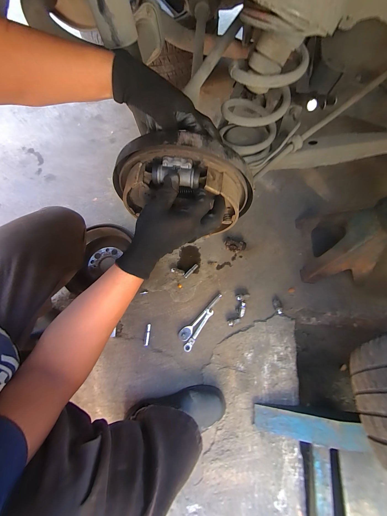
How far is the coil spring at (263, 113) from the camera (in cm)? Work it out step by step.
Opposite edges: (301, 45), (262, 165)
True size across the view ≈ 24.7 cm
Size in pixels = √((301 − 262)² + (165 − 45)²) = 126 px
Focal length ≈ 200 px
Depth = focal length × true size ÷ size in pixels = 200 × 24.7 ÷ 126 = 39.2 cm
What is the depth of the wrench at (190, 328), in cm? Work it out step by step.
Opposite edges: (221, 294), (179, 339)
True size across the view ≈ 20.5 cm
Size in pixels = √((221 − 179)² + (339 − 294)²) = 62 px
Depth = focal length × true size ÷ size in pixels = 200 × 20.5 ÷ 62 = 66.1 cm
